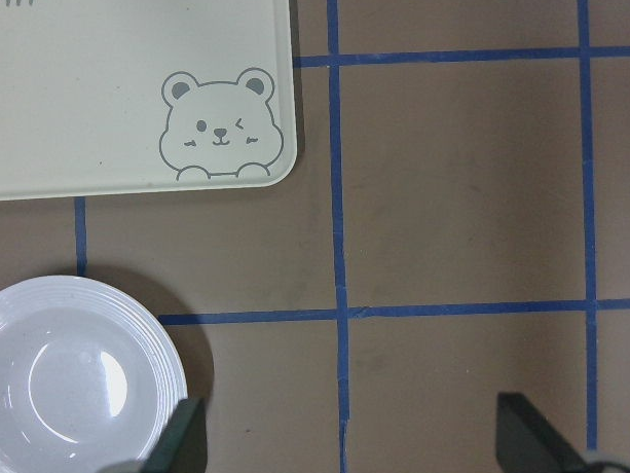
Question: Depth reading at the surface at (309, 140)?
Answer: 17.8 in

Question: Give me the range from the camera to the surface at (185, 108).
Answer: 17.6 in

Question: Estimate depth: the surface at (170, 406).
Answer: 17.3 in

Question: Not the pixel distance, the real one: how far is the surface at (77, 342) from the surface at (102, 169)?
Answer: 6.5 in

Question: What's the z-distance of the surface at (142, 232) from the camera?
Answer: 17.9 in

